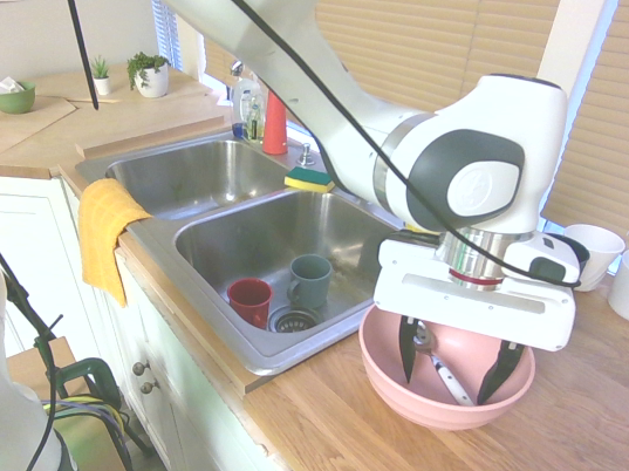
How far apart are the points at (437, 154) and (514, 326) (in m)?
0.226
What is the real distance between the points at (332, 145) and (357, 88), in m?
0.057
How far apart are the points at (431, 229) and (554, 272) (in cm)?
13.6
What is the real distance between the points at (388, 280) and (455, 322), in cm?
8.3
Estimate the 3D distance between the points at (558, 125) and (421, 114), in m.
0.113
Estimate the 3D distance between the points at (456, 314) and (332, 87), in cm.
26.8
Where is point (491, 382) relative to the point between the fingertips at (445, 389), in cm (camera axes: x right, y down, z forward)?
3.5, -1.9, -4.1
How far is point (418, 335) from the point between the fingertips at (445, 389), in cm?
8.3
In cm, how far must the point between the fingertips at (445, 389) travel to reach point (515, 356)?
9.7
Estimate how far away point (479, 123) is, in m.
0.366
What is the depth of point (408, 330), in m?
0.535
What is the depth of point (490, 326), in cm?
48.3
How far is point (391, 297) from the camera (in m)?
0.520
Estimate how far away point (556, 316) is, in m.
0.450
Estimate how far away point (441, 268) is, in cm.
48.3
